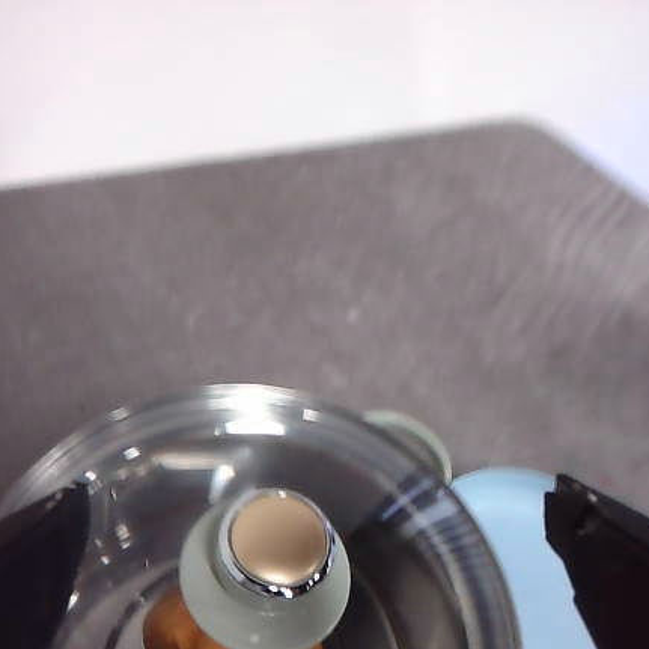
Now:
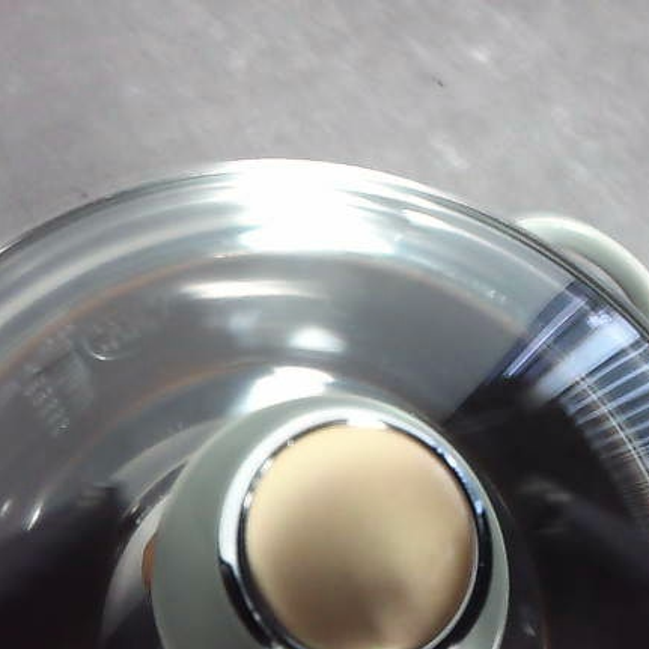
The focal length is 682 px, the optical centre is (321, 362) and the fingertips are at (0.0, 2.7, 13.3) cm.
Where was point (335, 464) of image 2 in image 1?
[265, 511]
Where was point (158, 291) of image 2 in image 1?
[153, 460]
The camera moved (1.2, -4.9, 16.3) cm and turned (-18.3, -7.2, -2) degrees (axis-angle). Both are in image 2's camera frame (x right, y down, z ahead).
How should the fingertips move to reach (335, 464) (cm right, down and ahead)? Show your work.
Same point in image 1: (265, 511)
Lens distortion: small
Without the rotation = (265, 511) rotated by (18.3, 7.2, 2) degrees = (351, 290)
Disparity in y = 290 - 464 = -174 px
Pixels from centre = 290 - 362 = -72 px
Depth = (focal length · move down - pixels from centre · move ahead) / disparity = (682 · (-4.9) - (-72) · 16.3) / (-174) = (-3341.8 - (-1173.6)) / (-174) = -2168.2 / (-174) = 12.5 cm
Right of the camera = (x - centre x) · depth / focal length = (335 - 321) · 12.5 / 682 = 0.3 cm
Down from the camera = (y - centre y) · depth / focal length = (464 - 362) · 12.5 / 682 = 1.9 cm
Offset = (right, down, depth) - fingertips = (0.3, 1.9, 12.5) - (0.0, 2.7, 13.3) = (0.3, -0.8, -0.8) cm
Between the fingers? maybe
